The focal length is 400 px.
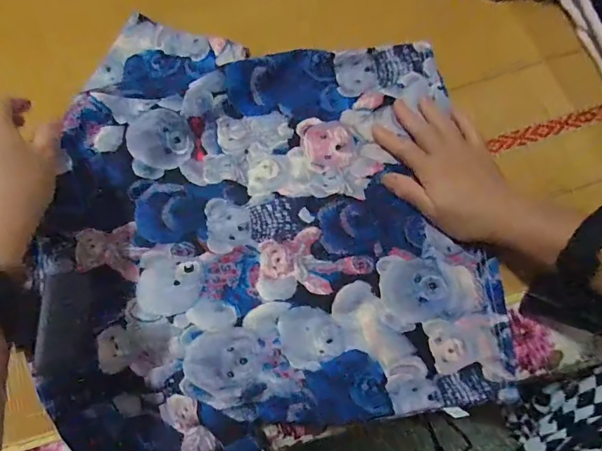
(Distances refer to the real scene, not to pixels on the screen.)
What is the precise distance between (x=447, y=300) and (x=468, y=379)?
2.96 inches

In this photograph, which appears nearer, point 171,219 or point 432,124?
point 171,219

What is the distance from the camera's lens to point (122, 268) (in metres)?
0.382

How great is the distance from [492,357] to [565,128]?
265 mm

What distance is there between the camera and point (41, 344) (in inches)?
13.05

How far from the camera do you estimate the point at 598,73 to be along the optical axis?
50.7 cm

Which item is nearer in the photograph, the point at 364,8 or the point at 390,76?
the point at 390,76

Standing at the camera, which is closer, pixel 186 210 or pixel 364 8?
pixel 186 210

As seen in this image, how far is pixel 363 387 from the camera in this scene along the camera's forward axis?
1.191 feet

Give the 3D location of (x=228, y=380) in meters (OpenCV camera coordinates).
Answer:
(-0.066, 0.140, 0.348)

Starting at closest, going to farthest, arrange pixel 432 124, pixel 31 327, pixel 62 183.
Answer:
pixel 31 327 < pixel 62 183 < pixel 432 124

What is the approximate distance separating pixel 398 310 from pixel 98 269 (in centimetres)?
29.3

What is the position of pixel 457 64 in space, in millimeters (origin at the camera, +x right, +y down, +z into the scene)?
(179, -184, 510)

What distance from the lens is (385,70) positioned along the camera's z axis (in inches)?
19.44

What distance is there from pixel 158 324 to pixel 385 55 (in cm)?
39.1

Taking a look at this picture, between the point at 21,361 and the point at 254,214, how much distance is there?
0.818ft

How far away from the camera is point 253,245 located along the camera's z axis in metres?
0.400

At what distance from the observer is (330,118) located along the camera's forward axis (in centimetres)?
46.6

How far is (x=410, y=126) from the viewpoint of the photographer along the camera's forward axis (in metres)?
0.465

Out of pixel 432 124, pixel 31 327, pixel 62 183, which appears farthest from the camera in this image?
pixel 432 124

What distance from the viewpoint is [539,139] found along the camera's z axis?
469 millimetres

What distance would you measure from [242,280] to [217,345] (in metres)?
0.067

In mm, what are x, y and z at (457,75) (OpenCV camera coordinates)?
(180, -172, 513)
